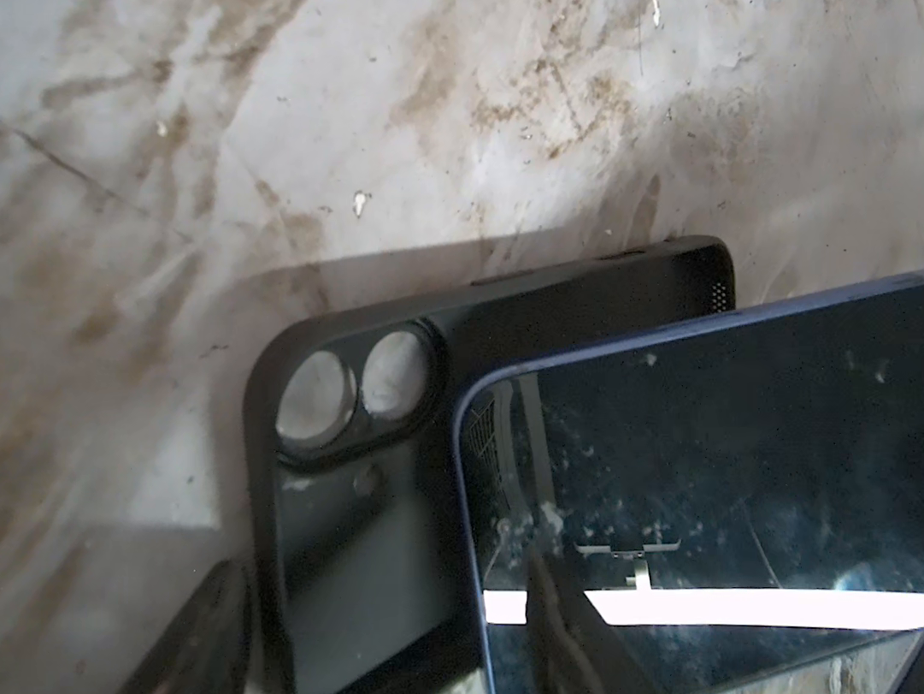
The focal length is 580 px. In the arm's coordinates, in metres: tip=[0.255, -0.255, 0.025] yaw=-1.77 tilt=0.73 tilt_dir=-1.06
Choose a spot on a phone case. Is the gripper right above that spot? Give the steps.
Phone case: pixel (353, 529)
Spot straight below the gripper: (339, 563)
Offset right in the picture ~ 0.003 m
Offset up in the picture ~ 0.005 m
Picture right, in the arm's axes = (cos(yaw), sin(yaw)) = (cos(-1.77), sin(-1.77)) = (-0.198, -0.980)
Picture up, in the arm's axes = (-sin(yaw), cos(yaw)) = (0.980, -0.198)
Move = offset right * picture right + offset up * picture up = 0.003 * (-0.198, -0.980) + 0.005 * (0.980, -0.198) = (0.004, -0.004) m
Goal = tip + move = (0.255, -0.255) + (0.004, -0.004) = (0.259, -0.259) m
Distance to move = sqrt(0.004**2 + (-0.004)**2) = 0.006 m
Lined up (within 0.02 m)? 0.006 < 0.02, so yes
